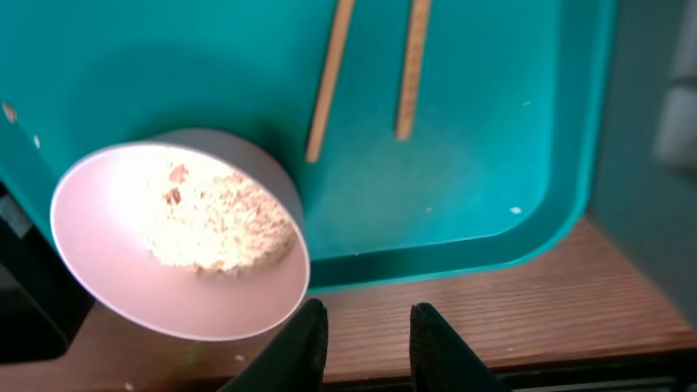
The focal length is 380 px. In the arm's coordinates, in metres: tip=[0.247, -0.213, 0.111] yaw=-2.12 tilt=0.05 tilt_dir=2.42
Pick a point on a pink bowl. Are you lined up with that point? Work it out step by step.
Pink bowl: pixel (188, 306)
Spot straight below the gripper: (370, 143)
Gap right in the image ~ -0.104 m
Gap up in the image ~ -0.091 m
Image right, in the arm's axes = (cos(yaw), sin(yaw)) = (cos(-2.12), sin(-2.12)) = (-0.522, -0.853)
Image up, in the arm's axes = (-sin(yaw), cos(yaw)) = (0.853, -0.522)
Move = gap right * image right + gap up * image up = -0.104 * (-0.522, -0.853) + (-0.091) * (0.853, -0.522) = (-0.023, 0.136) m
Goal = tip + move = (0.247, -0.213) + (-0.023, 0.136) = (0.224, -0.077) m
Length of the move = sqrt((-0.023)**2 + 0.136**2) = 0.138 m
Lined up (within 0.02 m)? 0.138 >= 0.02, so no
